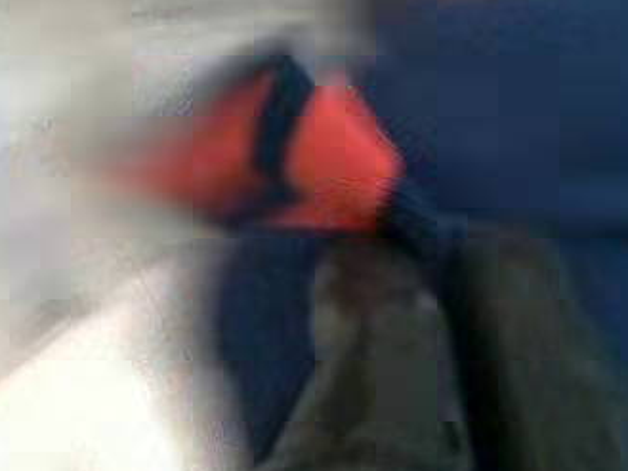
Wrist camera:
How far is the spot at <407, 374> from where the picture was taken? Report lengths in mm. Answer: Estimated at 64 mm.
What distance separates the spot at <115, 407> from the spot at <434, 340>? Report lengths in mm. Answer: ~866 mm
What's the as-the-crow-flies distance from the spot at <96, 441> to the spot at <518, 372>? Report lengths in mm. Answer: Just about 868 mm.
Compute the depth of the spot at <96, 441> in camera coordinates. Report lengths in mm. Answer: Approximately 865 mm.
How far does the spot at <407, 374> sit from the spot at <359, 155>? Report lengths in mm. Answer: The distance is about 39 mm.
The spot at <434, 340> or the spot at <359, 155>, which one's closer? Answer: The spot at <434, 340>, it seems.
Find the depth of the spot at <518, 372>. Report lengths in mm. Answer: It's about 64 mm away.
